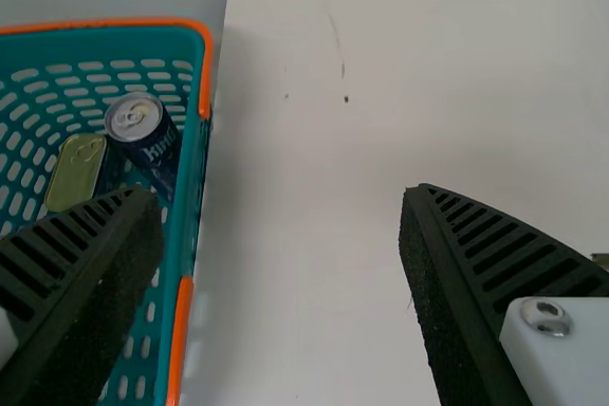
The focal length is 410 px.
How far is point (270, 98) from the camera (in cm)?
40.3
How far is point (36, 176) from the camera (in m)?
0.473
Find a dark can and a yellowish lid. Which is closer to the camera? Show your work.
Dark can: pixel (144, 135), depth ≈ 37.2 cm
Yellowish lid: pixel (76, 169), depth ≈ 48.2 cm
Comparison: 37.2 < 48.2
Answer: dark can
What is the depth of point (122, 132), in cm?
37.6
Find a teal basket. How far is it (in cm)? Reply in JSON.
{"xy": [190, 198], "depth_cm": 30.0}
